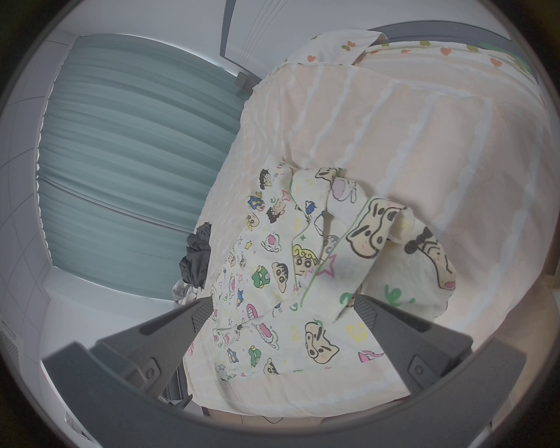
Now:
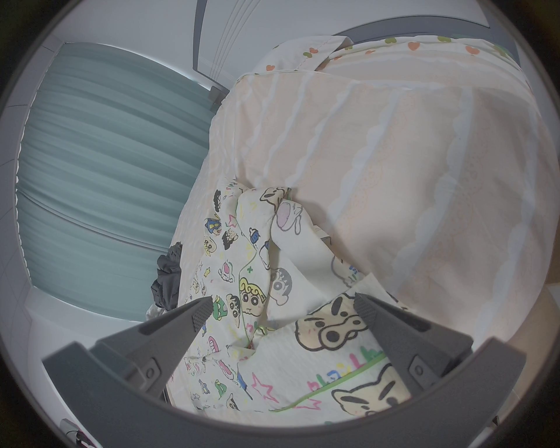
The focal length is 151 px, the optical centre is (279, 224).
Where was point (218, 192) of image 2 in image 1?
[264, 171]
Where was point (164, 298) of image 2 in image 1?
[192, 274]
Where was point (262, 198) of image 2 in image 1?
[317, 175]
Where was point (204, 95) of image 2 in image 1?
[230, 81]
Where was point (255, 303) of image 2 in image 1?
[308, 265]
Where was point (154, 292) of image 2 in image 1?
[182, 268]
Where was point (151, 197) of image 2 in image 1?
[178, 180]
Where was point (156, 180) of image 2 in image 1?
[183, 163]
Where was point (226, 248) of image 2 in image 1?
[271, 221]
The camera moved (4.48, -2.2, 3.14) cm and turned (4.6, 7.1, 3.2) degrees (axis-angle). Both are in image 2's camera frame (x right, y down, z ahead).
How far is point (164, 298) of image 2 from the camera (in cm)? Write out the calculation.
Match in image 1: (192, 274)
Lens distortion: too large to triangulate
Depth by eye ≈ 54.7 cm
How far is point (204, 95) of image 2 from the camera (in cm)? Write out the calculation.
Match in image 1: (230, 81)
Lens distortion: too large to triangulate
Depth by eye ≈ 107.6 cm
